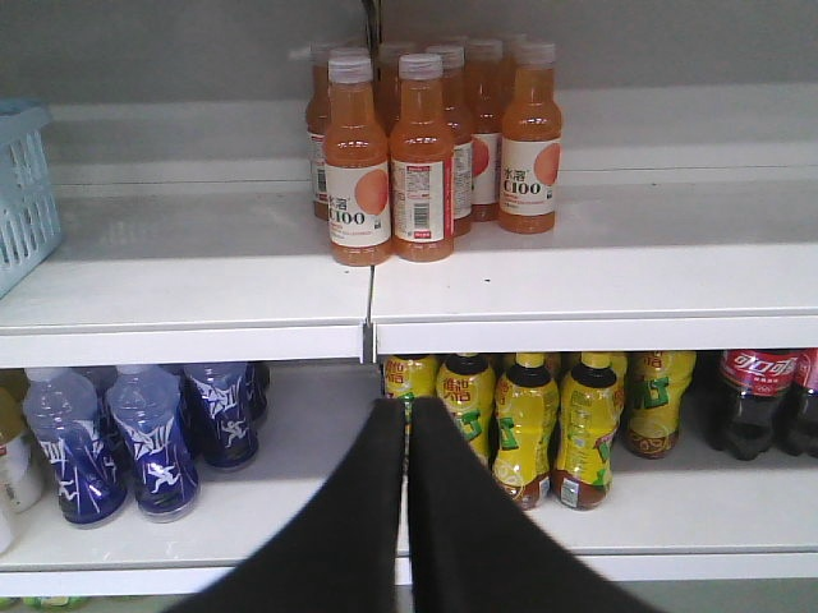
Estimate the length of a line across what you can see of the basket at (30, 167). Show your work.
Actual size ≈ 17.0 cm
Edge pixels: (30, 101), (30, 271)
Size in pixels = 271 - 101 = 170 px
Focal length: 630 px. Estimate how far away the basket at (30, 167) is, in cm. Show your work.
Depth = focal length * actual size / size in pixels = 630 * 17.0 / 170 = 63.0 cm
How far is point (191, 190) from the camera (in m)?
0.847
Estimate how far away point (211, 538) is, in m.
0.713
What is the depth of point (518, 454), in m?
0.696
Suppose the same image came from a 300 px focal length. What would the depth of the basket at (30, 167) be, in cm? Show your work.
Depth = focal length * actual size / size in pixels = 300 * 17.0 / 170 = 30.0 cm
